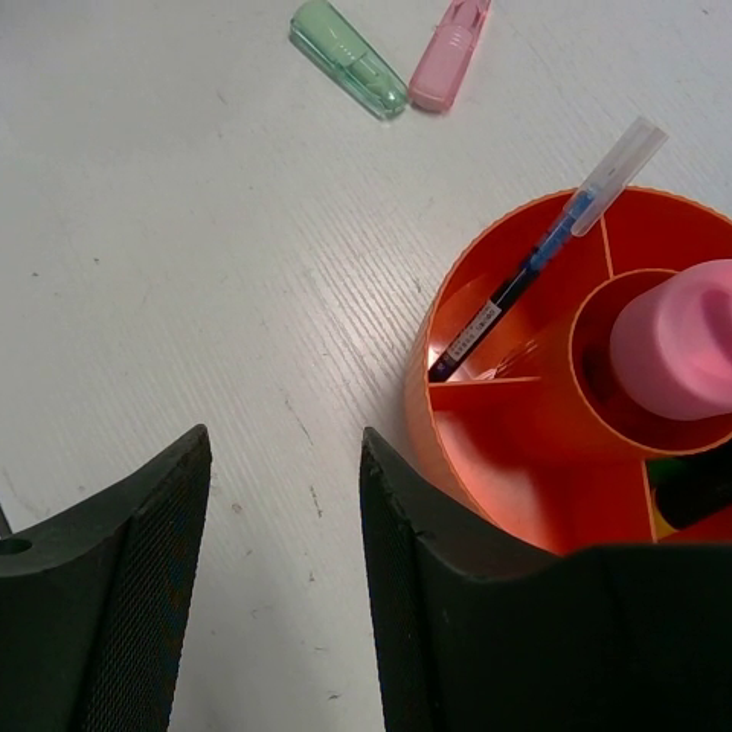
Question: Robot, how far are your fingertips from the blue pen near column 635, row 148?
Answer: 16.7 cm

